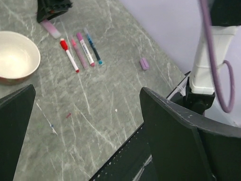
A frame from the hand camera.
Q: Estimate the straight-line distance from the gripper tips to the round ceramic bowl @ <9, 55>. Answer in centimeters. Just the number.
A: 32.4
